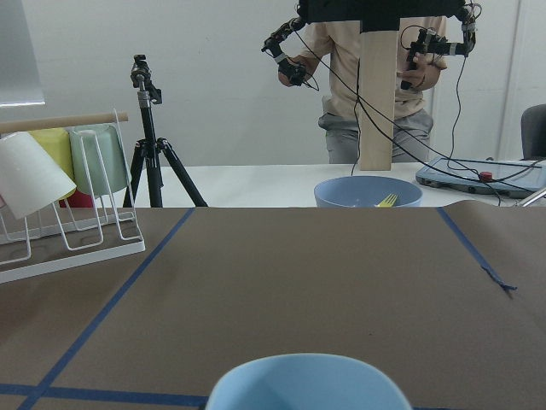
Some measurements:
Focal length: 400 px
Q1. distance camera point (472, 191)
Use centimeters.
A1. 97.8 cm.

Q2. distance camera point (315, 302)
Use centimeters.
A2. 39.8 cm.

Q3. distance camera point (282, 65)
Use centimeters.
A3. 138.1 cm.

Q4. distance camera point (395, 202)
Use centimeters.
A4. 78.7 cm.

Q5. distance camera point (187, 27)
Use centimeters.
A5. 234.1 cm.

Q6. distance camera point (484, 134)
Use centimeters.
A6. 245.3 cm.

